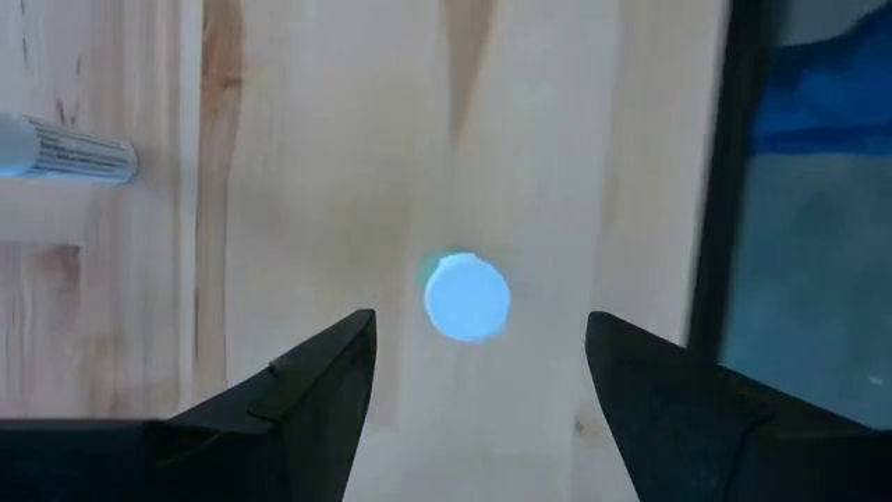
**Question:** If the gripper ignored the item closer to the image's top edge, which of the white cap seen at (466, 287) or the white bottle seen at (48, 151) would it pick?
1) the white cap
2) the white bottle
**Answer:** 1

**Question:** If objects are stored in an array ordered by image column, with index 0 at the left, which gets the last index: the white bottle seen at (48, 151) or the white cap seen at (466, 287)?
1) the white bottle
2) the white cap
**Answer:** 2

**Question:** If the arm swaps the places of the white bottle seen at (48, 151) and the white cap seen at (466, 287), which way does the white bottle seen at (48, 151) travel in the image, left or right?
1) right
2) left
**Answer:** 1

